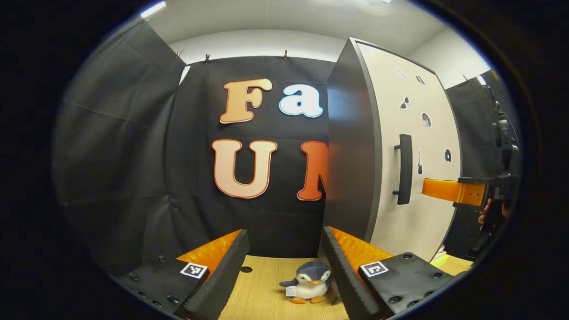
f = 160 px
Q1. I need to know which is nearer the camera, pixel (266,118) or the cabinet @ (351,148). Tell me briefly.
A1. Should be the cabinet @ (351,148).

Q2. Is pixel (367,131) more remote from the camera than the black vertical handle @ (403,169)? True or false?
A2. true

Q3. By what amount is pixel (298,57) deeper than pixel (414,157)? Tell me briefly.
A3. Around 58.5 cm deeper.

